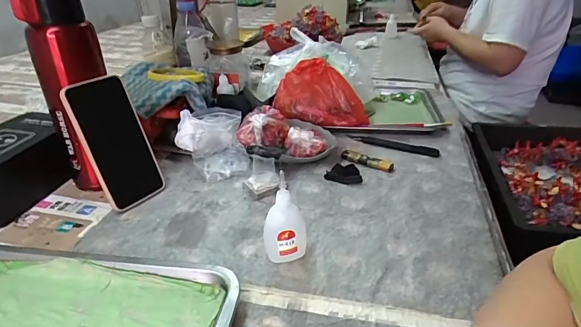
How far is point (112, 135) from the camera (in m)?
0.484
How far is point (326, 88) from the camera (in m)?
0.633
